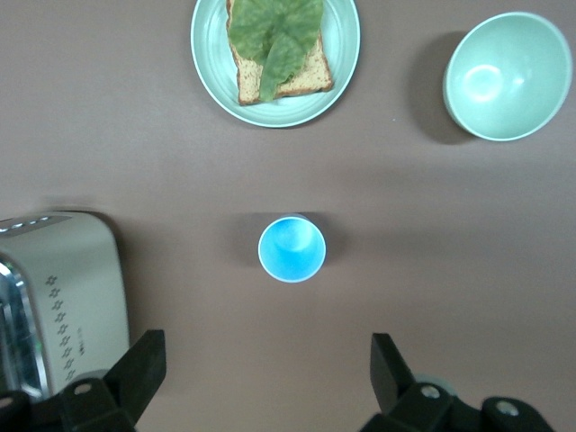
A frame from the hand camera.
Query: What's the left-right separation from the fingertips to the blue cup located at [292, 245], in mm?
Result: It's 13 mm right.
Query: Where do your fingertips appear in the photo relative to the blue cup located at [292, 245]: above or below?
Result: In the photo, the fingertips are below the blue cup located at [292, 245].
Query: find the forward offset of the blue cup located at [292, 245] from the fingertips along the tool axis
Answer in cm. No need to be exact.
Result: Roughly 31 cm ahead of the tips.
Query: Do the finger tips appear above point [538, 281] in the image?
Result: No.
